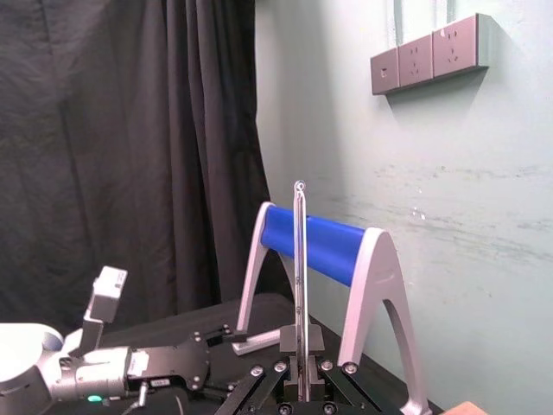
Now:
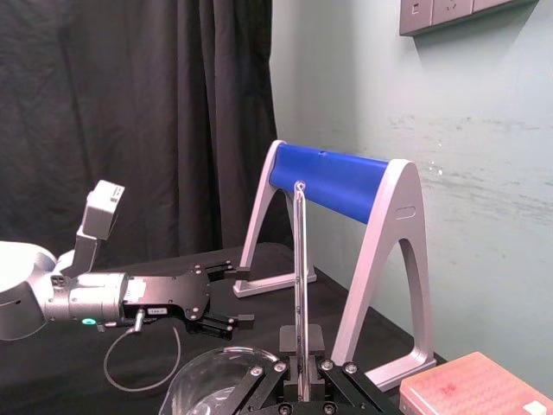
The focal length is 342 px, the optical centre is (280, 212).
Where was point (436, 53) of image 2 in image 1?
[407, 109]
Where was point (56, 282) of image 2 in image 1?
[64, 363]
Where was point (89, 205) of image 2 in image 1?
[96, 293]
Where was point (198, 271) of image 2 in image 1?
[197, 338]
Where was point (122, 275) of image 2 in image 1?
[126, 349]
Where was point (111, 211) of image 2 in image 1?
[116, 296]
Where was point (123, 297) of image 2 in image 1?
[127, 372]
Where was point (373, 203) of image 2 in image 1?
[354, 269]
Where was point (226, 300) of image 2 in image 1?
[226, 359]
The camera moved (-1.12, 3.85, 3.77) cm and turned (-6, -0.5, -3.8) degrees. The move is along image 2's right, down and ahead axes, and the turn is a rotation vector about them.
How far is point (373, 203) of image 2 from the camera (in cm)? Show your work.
In image 1: (354, 269)
Lens distortion: small
Without the rotation = (354, 269) rotated by (6, 0.5, 3.8) degrees = (353, 238)
Parallax in y = 238 - 203 = 35 px
Pixels from centre = 238 - 212 = 26 px
Depth = (focal length × move down - pixels from centre × move ahead) / parallax = (342 × 3.85 - 26 × 3.77) / 35 = (1316.7 - 98.02) / 35 = 1218.68 / 35 = 34.8 cm
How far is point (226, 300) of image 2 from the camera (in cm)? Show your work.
In image 1: (226, 359)
Lens distortion: small
Without the rotation = (226, 359) rotated by (6, 0.5, 3.8) degrees = (223, 315)
Parallax in y = 315 - 300 = 15 px
Pixels from centre = 315 - 212 = 103 px
Depth = (focal length × move down - pixels from centre × move ahead) / parallax = (342 × 3.85 - 103 × 3.77) / 15 = (1316.7 - 388.31) / 15 = 928.39 / 15 = 61.9 cm
